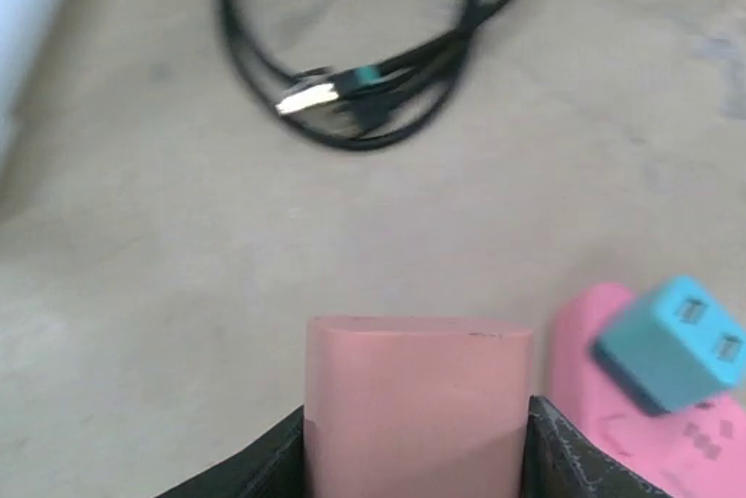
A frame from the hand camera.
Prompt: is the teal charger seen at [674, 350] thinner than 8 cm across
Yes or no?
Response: yes

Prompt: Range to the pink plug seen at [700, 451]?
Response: From the lens, the pink plug seen at [700, 451] is about 25.0 cm away.

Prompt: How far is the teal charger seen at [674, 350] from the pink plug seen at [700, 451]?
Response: The distance of the teal charger seen at [674, 350] from the pink plug seen at [700, 451] is about 6.3 cm.

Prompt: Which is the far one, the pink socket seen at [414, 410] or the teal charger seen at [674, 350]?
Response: Between the pink socket seen at [414, 410] and the teal charger seen at [674, 350], the one lying at greater depth is the teal charger.

